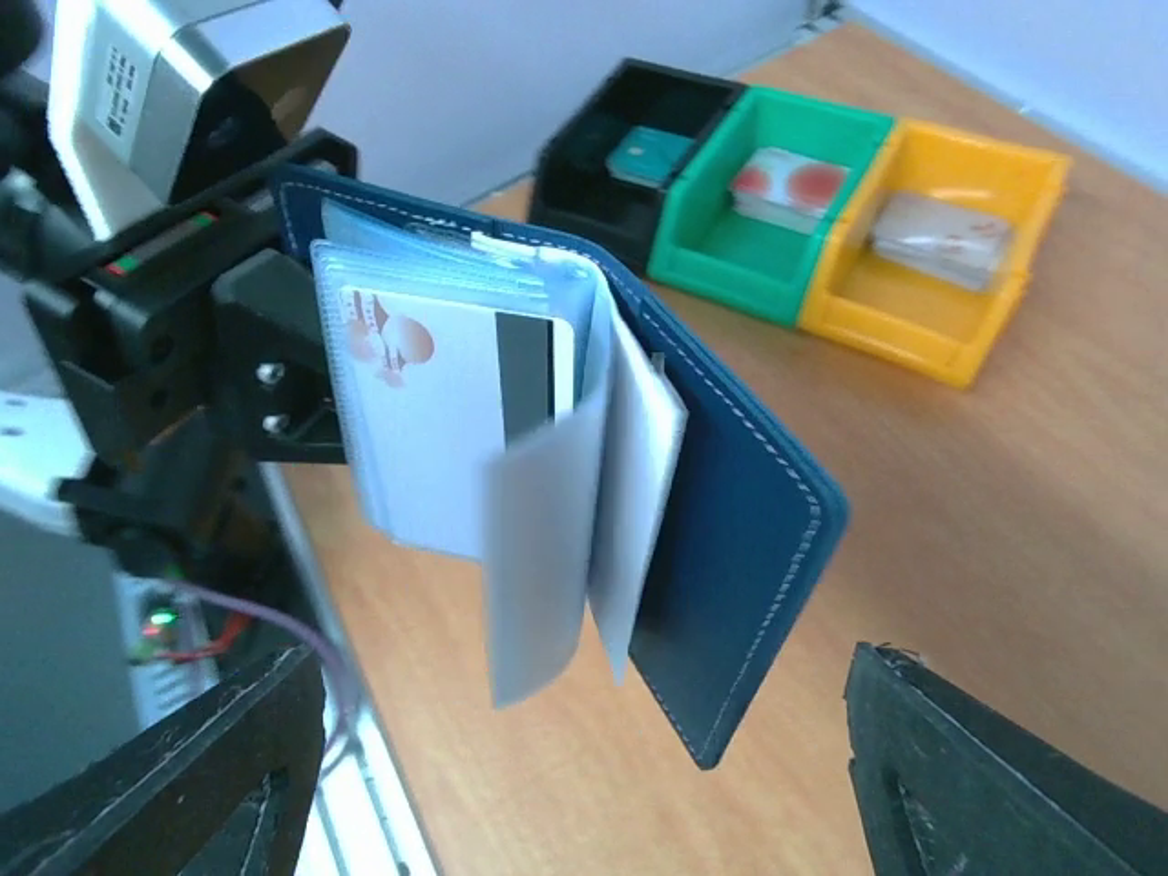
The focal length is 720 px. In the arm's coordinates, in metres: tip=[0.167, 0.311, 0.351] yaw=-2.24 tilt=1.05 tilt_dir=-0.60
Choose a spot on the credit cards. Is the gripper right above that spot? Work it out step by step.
Credit cards: at (440, 391)
Spot straight below the gripper: (665, 858)
Error right in the image ≈ -0.038 m
Error up in the image ≈ 0.077 m
Image right, in the arm's axes = (cos(yaw), sin(yaw)) = (cos(-2.24), sin(-2.24)) = (-0.620, -0.784)
Image up, in the arm's axes = (-sin(yaw), cos(yaw)) = (0.784, -0.620)
Move = error right * image right + error up * image up = -0.038 * (-0.620, -0.784) + 0.077 * (0.784, -0.620) = (0.084, -0.018) m
Goal = tip + move = (0.167, 0.311) + (0.084, -0.018) = (0.251, 0.293) m
Length of the move = sqrt(0.084^2 + (-0.018)^2) = 0.086 m
Lined up (within 0.02 m)? 0.086 >= 0.02, so no
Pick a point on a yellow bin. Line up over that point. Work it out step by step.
Yellow bin: at (913, 336)
Spot straight below the gripper: (665, 858)
Error right in the image ≈ 0.185 m
Error up in the image ≈ 0.294 m
Image right, in the arm's axes = (cos(yaw), sin(yaw)) = (cos(-2.24), sin(-2.24)) = (-0.620, -0.784)
Image up, in the arm's axes = (-sin(yaw), cos(yaw)) = (0.784, -0.620)
Move = error right * image right + error up * image up = 0.185 * (-0.620, -0.784) + 0.294 * (0.784, -0.620) = (0.116, -0.327) m
Goal = tip + move = (0.167, 0.311) + (0.116, -0.327) = (0.283, -0.016) m
Length of the move = sqrt(0.116^2 + (-0.327)^2) = 0.347 m
Lined up to begin with (within 0.02 m)? 0.347 >= 0.02, so no
